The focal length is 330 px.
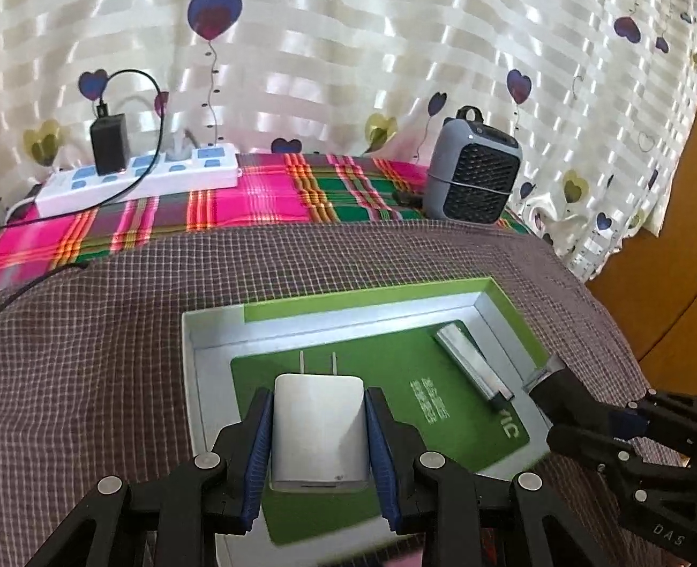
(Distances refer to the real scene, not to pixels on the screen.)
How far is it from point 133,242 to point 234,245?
10.0 cm

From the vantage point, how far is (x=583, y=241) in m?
0.741

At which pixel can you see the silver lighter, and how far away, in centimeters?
(472,369), 22.2 centimeters

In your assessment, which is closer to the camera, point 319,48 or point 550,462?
point 550,462

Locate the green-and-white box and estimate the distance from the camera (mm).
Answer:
(210,377), 182 mm

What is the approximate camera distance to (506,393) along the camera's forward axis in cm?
20.8

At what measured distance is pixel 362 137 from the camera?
0.475m

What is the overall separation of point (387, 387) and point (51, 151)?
516 mm

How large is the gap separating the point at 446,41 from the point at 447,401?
460mm

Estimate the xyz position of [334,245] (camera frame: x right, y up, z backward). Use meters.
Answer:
(-0.013, 0.036, -0.307)

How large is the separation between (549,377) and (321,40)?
1.402ft

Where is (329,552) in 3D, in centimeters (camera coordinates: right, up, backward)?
(-0.6, -13.1, -12.3)

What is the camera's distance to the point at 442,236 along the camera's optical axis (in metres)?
0.364

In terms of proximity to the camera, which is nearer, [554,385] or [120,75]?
[554,385]

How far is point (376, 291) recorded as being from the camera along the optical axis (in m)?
0.222

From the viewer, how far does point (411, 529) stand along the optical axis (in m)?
0.062

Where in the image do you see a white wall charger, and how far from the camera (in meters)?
(318,439), 0.097 meters

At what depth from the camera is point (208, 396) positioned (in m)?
0.172

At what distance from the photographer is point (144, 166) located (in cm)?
31.5
